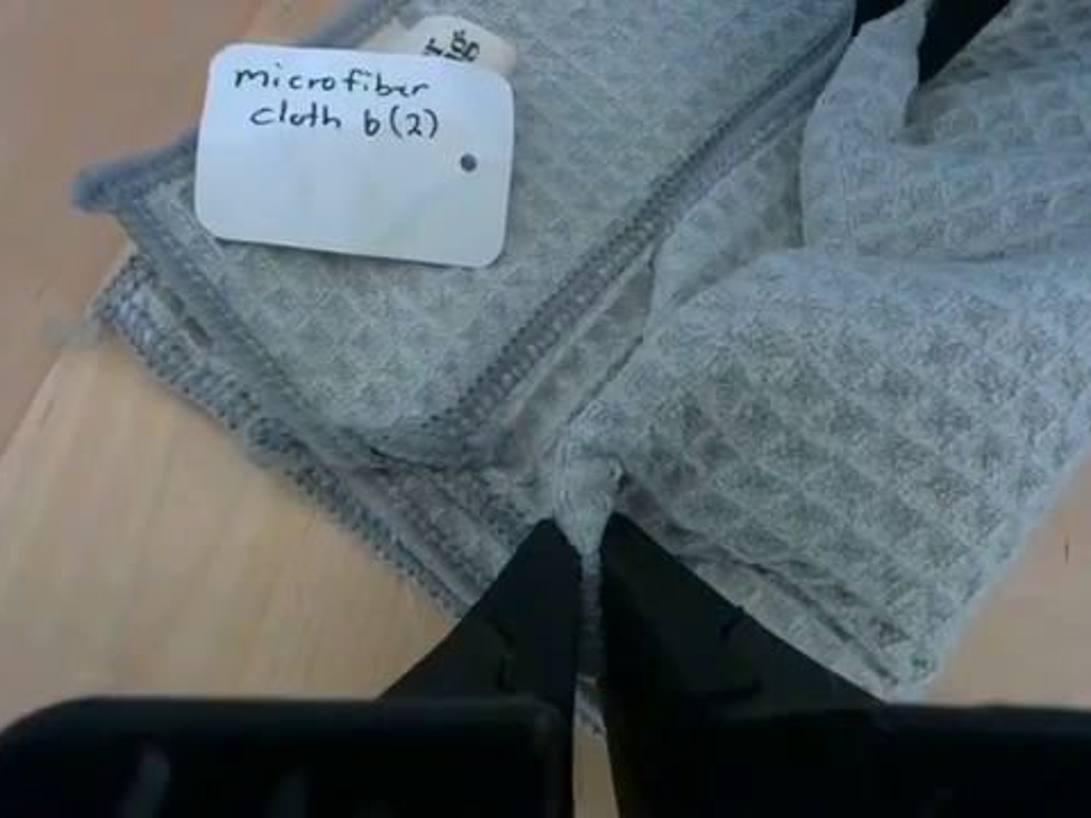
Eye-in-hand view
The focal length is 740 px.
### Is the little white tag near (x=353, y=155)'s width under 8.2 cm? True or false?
True.

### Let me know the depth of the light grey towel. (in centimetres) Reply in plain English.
The camera is separated from the light grey towel by 10.4 cm.

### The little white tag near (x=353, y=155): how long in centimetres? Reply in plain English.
Physically, the little white tag near (x=353, y=155) is about 5.3 cm in length.

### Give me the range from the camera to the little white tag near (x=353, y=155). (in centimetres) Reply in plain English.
The range from the camera to the little white tag near (x=353, y=155) is 12.6 cm.

